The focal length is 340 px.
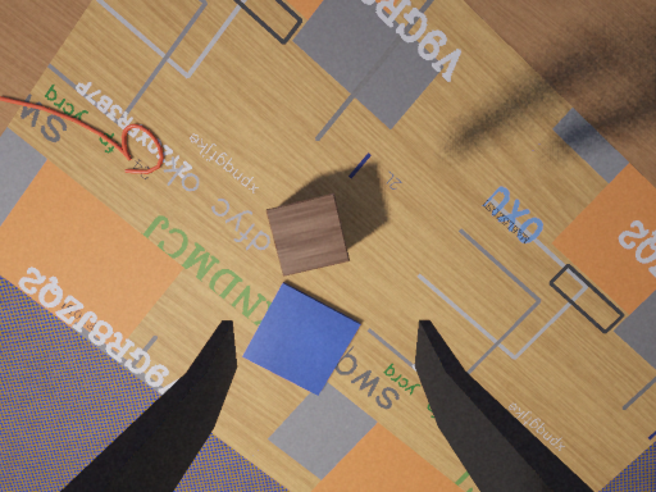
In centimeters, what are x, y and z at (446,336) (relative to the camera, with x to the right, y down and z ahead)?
(10.8, 8.2, 30.8)

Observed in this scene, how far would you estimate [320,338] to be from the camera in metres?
0.304

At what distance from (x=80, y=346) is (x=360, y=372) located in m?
1.235

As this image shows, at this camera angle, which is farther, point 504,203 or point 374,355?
point 374,355

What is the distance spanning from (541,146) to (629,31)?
0.355 ft

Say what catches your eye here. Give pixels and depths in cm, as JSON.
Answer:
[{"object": "cube", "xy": [308, 235], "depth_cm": 24.4}, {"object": "tile", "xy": [301, 338], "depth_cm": 30.4}]

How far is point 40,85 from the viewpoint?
0.914 feet

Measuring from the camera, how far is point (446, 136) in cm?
28.1

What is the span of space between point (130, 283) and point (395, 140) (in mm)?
265

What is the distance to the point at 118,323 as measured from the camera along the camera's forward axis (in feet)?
1.014

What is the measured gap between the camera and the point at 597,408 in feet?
1.039

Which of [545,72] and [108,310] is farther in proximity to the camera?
[108,310]

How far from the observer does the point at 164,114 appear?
11.07 inches

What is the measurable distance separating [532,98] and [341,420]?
33.0 cm

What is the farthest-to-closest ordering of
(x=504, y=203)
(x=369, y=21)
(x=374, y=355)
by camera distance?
(x=374, y=355), (x=504, y=203), (x=369, y=21)

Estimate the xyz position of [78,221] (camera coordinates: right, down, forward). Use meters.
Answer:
(-0.218, -0.022, 0.295)

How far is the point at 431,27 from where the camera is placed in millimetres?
269

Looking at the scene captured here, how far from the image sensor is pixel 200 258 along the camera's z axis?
29.9cm
